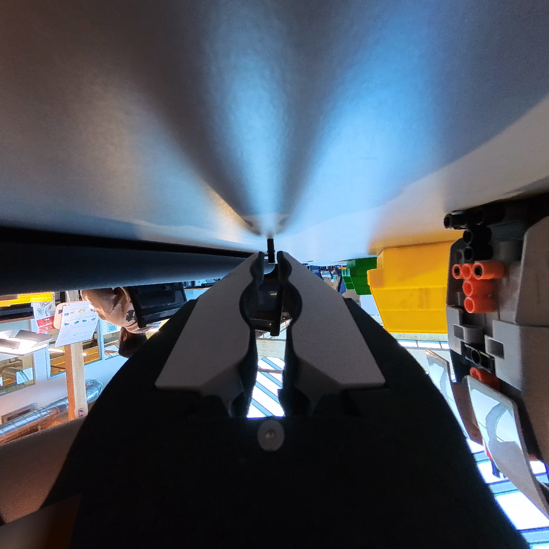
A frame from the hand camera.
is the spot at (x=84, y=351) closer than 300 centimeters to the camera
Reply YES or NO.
NO.
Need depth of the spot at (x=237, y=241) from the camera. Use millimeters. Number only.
153
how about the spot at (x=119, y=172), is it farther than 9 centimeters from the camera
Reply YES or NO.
NO.
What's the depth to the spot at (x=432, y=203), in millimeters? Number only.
91
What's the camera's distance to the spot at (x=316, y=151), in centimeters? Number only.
4.5
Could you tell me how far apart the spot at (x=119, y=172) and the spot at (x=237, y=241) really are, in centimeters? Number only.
10.5
